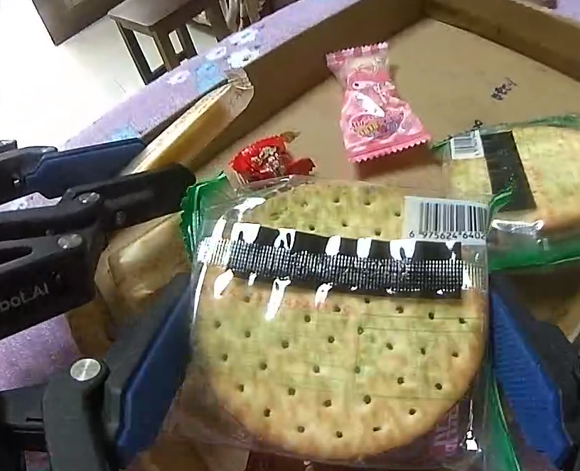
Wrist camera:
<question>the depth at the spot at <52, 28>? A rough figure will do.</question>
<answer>2430 millimeters</answer>
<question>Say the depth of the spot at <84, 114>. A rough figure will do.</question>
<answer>1822 millimeters</answer>
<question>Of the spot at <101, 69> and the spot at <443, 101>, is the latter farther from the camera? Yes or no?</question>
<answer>No</answer>
